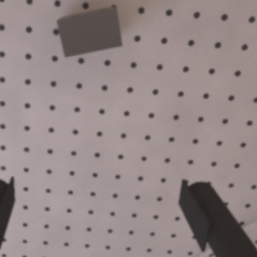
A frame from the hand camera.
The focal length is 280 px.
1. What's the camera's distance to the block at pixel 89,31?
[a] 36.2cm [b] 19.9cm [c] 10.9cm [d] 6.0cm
b
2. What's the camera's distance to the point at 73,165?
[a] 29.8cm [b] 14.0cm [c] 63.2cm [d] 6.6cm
a
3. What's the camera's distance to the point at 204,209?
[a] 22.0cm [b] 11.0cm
b
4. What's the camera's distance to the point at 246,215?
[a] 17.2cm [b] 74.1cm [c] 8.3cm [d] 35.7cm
d
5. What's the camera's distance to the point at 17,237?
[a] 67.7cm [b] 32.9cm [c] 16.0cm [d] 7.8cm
b
